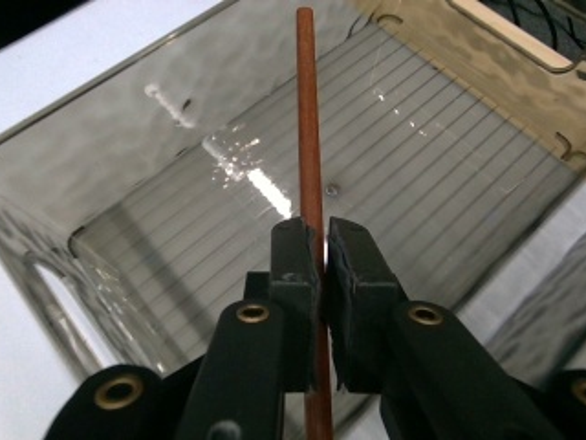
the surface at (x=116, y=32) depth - 26.6 cm
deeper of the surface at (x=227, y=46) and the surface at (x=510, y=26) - The surface at (x=510, y=26)
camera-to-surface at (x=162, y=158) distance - 21.8 cm
